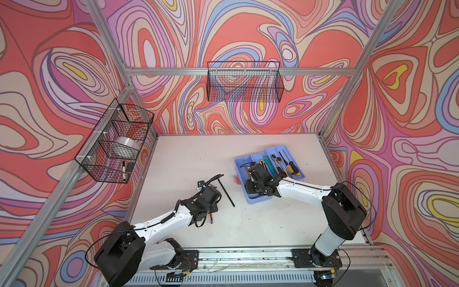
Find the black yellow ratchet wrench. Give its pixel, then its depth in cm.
(279, 159), 94.9 cm
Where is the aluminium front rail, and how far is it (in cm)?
(208, 259), 76.1 cm
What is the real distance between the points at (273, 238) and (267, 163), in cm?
37.6
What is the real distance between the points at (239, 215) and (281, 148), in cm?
43.7
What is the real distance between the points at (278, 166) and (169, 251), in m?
0.63
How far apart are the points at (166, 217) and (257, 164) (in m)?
0.40
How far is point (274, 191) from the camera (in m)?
0.66
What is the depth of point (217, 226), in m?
0.84
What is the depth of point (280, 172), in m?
0.89
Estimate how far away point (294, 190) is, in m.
0.58
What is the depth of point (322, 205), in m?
0.48
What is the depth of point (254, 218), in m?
0.87
